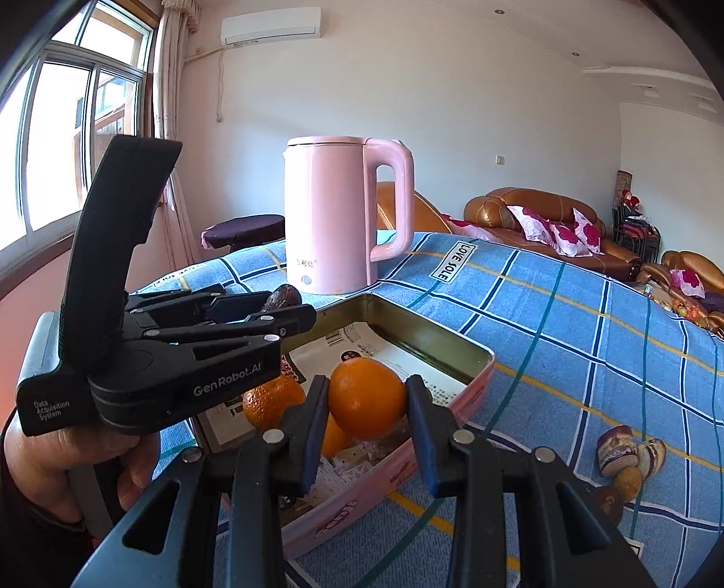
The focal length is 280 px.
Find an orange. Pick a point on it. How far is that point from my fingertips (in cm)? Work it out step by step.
Where the fingertips would meet: pixel (367, 387), depth ≈ 12.9 cm
Orange: pixel (368, 400), depth ≈ 10.5 cm
Forward = object depth - fingertip depth = 10.5 - 12.9 = -2.4 cm
Right of the fingertips ≈ 0.0 cm
Down from the fingertips ≈ -0.1 cm
Distance = √(forward² + right² + down²) = √((-2.4)² + 0.0² + (-0.1)²) = 2.4 cm
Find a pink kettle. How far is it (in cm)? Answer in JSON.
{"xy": [330, 174], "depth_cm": 31.4}
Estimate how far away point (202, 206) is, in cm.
190.4
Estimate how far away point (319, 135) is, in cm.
186.8
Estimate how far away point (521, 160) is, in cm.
222.3
